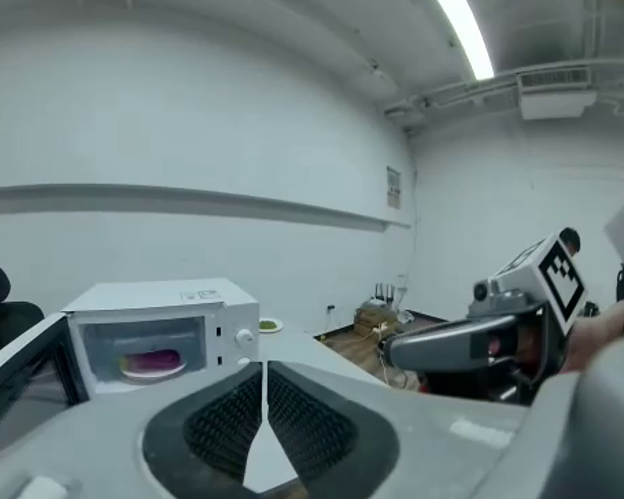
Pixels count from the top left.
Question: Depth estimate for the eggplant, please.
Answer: About 1.3 ft

